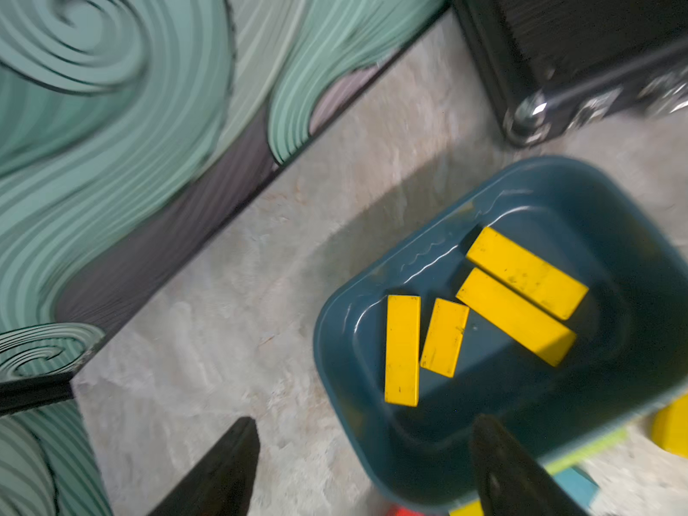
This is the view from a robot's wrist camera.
**Question:** Please work out how wide the yellow bar seen at (447, 323) is.
**Answer:** About 0.029 meters.

**Question:** What's the camera's distance to the paler yellow block seen at (496, 253)?
**Answer:** About 0.242 meters.

**Question:** The paler yellow block seen at (496, 253) to the yellow bar seen at (447, 323), how far?
**Answer:** About 0.069 meters.

